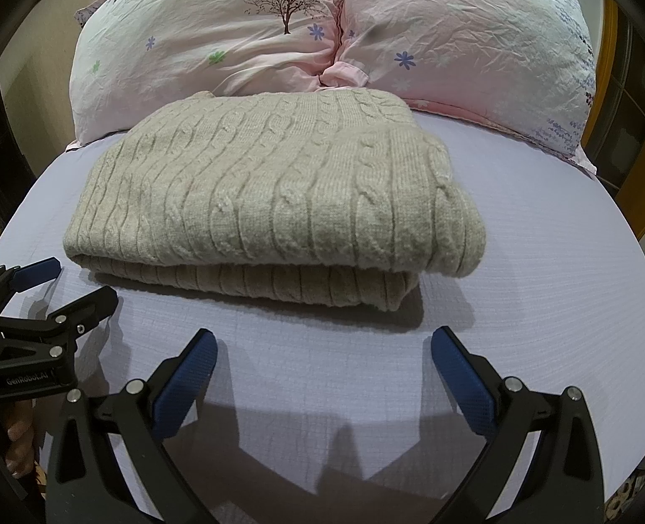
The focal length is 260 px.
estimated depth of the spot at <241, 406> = 0.094 metres
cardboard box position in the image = can't see any cardboard box
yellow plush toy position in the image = can't see any yellow plush toy
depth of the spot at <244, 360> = 0.107 metres
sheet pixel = <536, 259>
